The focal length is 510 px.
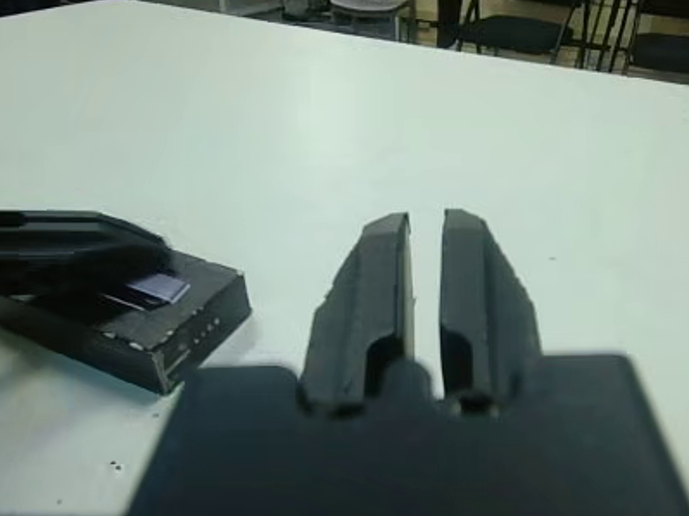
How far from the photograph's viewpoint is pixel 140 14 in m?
0.800

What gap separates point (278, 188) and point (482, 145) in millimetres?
169

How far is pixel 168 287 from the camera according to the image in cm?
23.5

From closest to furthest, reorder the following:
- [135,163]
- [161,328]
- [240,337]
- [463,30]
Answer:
1. [161,328]
2. [240,337]
3. [135,163]
4. [463,30]

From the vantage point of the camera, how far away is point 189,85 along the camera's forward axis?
0.538 metres

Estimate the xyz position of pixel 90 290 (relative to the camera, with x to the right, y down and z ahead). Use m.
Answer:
(-0.105, 0.014, 0.235)

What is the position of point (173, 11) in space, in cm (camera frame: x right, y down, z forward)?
(-25.6, -37.4, 81.3)

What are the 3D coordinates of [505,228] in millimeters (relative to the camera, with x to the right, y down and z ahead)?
(99, -18, 307)

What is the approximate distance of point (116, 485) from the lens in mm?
186

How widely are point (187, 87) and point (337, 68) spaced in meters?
0.160

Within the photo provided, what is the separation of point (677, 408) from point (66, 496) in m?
0.227

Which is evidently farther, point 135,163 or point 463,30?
point 463,30

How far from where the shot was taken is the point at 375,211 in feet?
1.078

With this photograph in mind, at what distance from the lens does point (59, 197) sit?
1.176 feet

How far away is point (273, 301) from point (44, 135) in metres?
0.293

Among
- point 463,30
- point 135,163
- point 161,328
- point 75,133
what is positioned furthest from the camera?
point 463,30

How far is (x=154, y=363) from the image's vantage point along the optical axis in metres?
0.210

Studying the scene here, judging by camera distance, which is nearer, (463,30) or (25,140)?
(25,140)

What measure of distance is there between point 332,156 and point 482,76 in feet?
0.838

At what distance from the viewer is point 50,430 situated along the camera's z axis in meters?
0.207

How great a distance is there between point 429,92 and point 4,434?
17.25 inches

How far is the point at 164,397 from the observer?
0.705ft
